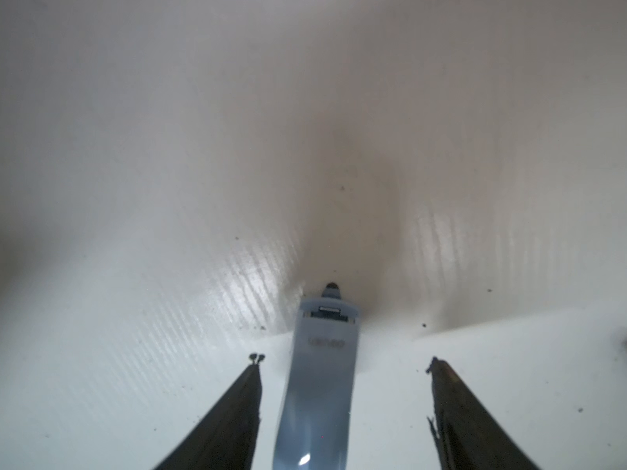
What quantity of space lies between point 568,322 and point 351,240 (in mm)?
99

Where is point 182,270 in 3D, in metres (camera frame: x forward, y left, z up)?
(0.107, 0.049, -0.012)

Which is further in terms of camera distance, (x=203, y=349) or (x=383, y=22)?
(x=203, y=349)

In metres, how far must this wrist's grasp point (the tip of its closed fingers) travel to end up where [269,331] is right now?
0.04

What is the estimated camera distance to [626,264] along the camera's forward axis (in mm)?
90

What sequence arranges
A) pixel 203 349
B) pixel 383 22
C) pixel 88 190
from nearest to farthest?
pixel 383 22 < pixel 88 190 < pixel 203 349

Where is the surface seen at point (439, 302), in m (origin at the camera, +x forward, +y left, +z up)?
(0.105, -0.053, -0.026)

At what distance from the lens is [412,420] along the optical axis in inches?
5.05

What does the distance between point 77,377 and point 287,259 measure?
10.8 centimetres

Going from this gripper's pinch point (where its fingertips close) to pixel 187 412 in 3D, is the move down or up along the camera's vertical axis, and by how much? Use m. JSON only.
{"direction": "down", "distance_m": 0.030}

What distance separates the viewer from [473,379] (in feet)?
0.38

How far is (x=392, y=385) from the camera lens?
0.400 feet

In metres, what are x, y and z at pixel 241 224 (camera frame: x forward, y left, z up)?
(0.099, 0.025, 0.004)

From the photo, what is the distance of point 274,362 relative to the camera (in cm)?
12.2

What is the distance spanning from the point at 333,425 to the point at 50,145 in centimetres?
12.3

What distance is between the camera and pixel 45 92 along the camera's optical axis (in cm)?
8.8

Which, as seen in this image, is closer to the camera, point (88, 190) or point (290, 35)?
point (290, 35)

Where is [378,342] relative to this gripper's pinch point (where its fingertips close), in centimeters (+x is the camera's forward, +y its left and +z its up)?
(1.9, -1.8, 0.5)

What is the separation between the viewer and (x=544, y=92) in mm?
74

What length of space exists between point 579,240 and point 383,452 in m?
0.13

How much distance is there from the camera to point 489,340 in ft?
0.35

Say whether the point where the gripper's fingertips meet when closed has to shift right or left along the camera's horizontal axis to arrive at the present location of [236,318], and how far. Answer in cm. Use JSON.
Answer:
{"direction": "left", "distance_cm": 4.3}

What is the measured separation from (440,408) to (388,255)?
0.05 meters

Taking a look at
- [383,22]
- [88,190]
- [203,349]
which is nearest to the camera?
[383,22]

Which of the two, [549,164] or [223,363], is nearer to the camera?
[549,164]

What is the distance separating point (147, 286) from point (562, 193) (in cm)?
15.7

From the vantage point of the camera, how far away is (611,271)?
0.299 ft
